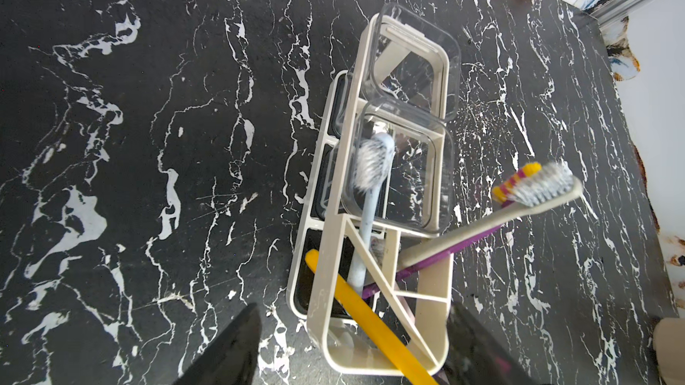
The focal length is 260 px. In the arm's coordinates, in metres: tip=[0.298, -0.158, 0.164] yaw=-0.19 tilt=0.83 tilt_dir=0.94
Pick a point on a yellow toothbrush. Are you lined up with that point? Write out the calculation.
Yellow toothbrush: at (370, 322)
Spot straight below the gripper: (284, 274)
Gap right in the picture ≈ 0.034 m
Gap up in the picture ≈ -0.018 m
Picture right, in the arm's axes = (cos(yaw), sin(yaw)) = (cos(-0.19), sin(-0.19)) = (0.982, -0.189)
Picture up, in the arm's axes = (-sin(yaw), cos(yaw)) = (0.189, 0.982)
Move = gap right × picture right + gap up × picture up = 0.034 × (0.982, -0.189) + (-0.018) × (0.189, 0.982) = (0.030, -0.024) m
Target = tip + move = (0.298, -0.158) + (0.030, -0.024) = (0.328, -0.182) m
Length of the move = √(0.030² + (-0.024)²) = 0.038 m
Lined up (within 0.02 m)? 0.038 ≥ 0.02, so no
